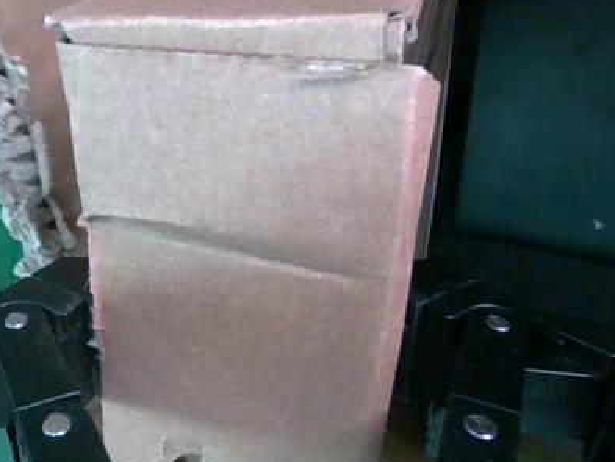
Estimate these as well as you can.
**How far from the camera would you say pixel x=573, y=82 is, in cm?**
Roughly 32.6 cm.

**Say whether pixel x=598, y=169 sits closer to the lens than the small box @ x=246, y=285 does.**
no

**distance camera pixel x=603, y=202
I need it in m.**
Maybe 0.342 m.

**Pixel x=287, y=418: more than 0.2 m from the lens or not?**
no

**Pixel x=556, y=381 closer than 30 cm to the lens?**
yes

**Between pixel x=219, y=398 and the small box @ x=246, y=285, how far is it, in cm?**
Looks like 2.7 cm.

